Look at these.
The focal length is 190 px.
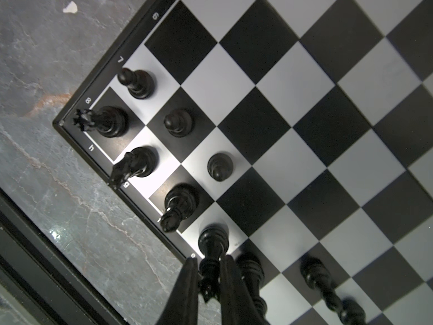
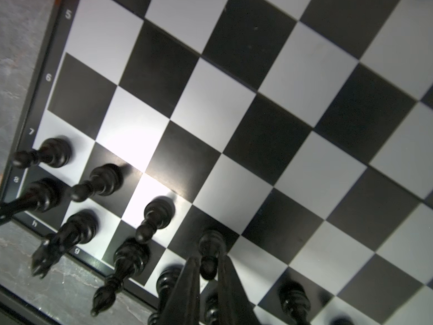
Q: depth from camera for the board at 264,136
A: 9.3 centimeters
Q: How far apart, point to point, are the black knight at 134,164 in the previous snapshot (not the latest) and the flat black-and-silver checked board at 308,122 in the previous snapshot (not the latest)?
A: 10.1 centimeters
